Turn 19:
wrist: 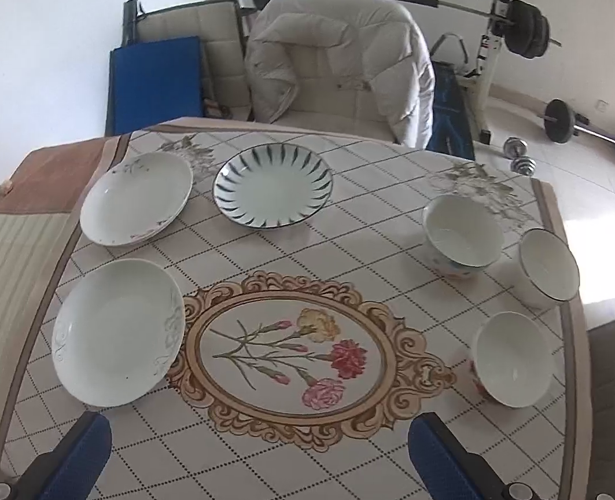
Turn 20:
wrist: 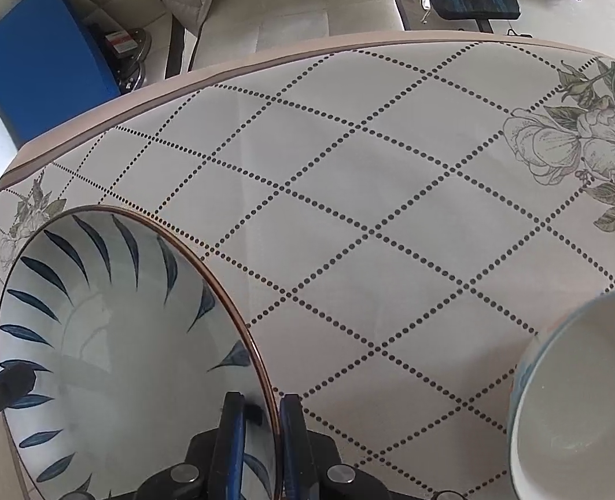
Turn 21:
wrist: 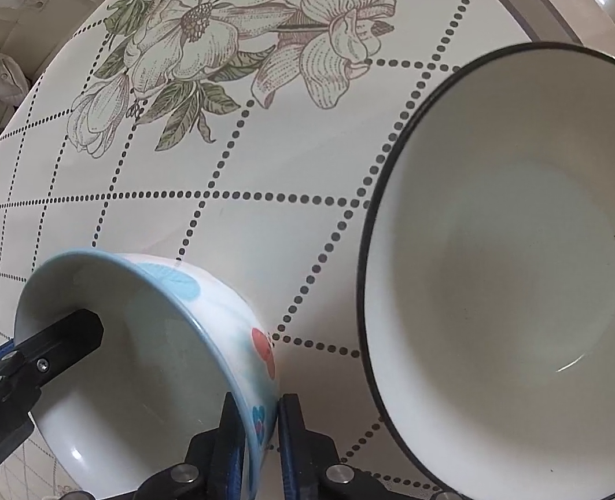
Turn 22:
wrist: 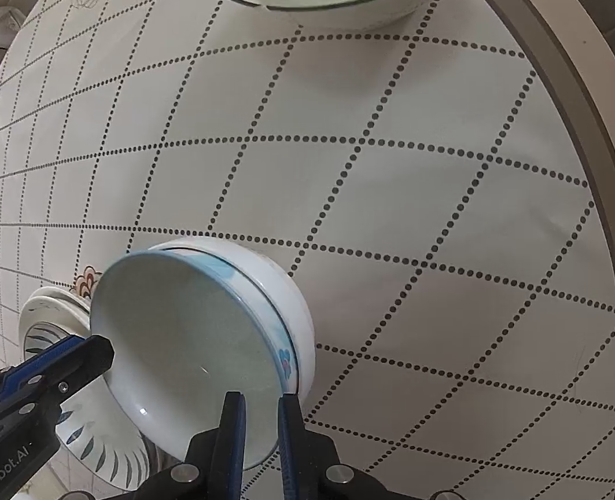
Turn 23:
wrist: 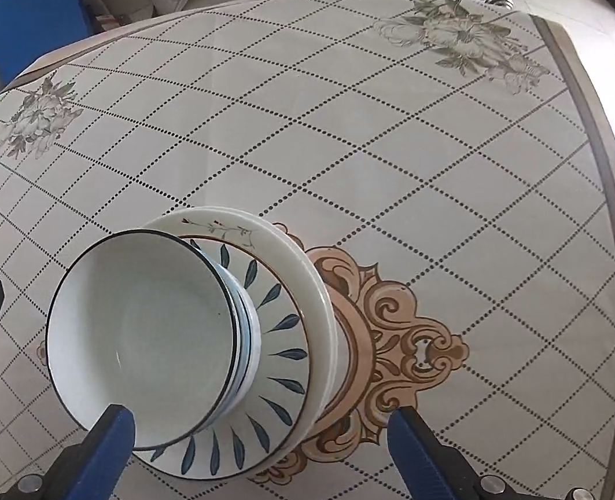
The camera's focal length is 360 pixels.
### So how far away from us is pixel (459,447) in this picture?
9.2 inches

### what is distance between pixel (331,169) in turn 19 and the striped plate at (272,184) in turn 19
4.0 inches

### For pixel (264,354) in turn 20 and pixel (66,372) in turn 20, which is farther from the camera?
Pixel (264,354) in turn 20

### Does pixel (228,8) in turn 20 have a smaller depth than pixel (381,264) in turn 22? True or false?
False

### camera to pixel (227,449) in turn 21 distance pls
3.1 inches

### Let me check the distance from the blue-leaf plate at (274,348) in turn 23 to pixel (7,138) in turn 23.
19.2 inches

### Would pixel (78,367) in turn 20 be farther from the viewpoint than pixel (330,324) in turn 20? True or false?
False

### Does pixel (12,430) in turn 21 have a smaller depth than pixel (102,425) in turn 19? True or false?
True

